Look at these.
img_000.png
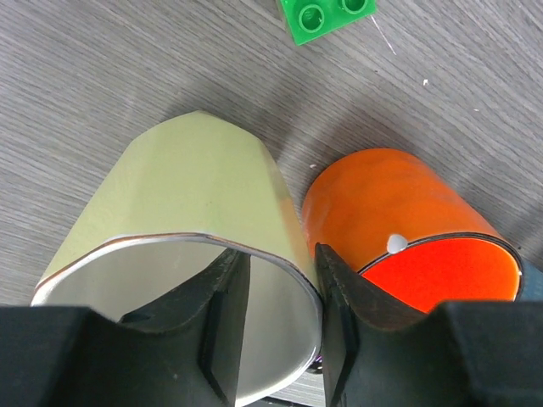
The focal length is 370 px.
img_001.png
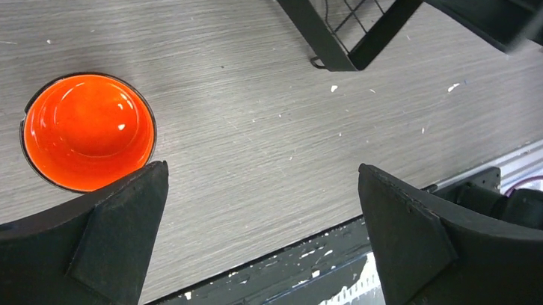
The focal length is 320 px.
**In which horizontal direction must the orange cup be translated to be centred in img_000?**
Left.

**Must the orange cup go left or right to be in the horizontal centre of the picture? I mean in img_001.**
Right.

